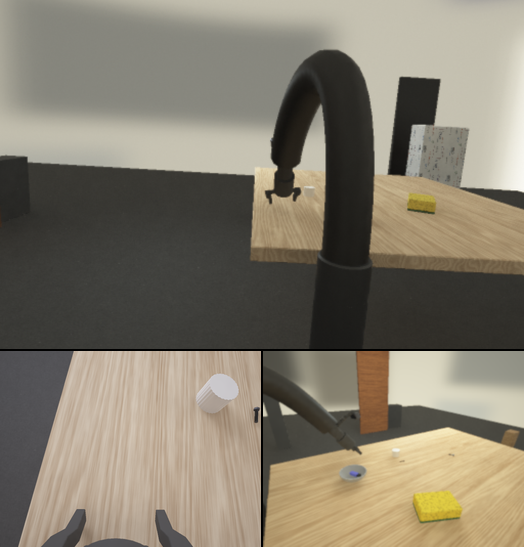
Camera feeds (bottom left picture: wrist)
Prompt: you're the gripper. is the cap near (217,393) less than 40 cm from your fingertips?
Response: yes

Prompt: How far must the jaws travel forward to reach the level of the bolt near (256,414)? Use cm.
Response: approx. 9.9 cm

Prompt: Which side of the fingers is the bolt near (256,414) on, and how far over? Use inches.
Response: right 7.0 in

